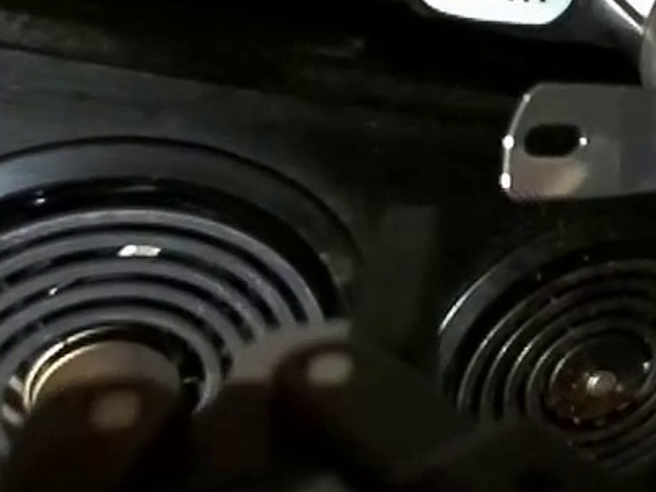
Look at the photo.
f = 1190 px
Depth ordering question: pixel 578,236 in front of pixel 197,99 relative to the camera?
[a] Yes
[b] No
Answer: b
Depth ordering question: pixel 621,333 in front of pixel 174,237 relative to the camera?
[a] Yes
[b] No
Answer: b
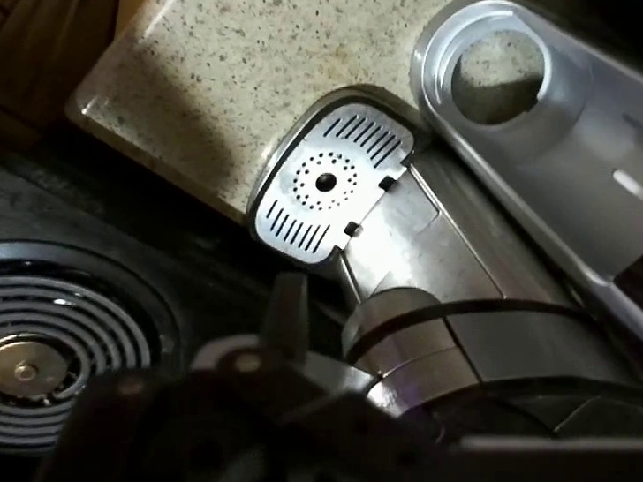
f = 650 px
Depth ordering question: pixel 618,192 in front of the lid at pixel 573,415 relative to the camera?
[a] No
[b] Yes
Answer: a
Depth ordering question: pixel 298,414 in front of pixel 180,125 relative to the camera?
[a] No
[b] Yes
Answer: b
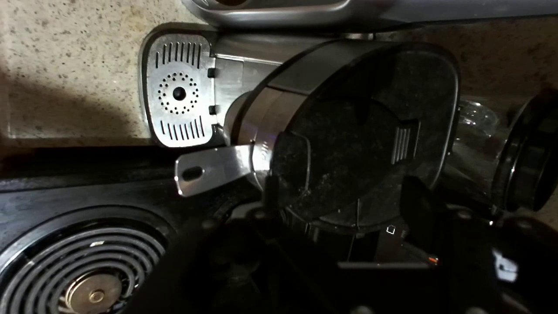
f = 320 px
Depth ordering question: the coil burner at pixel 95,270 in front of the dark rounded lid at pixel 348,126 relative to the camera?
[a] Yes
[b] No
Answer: b
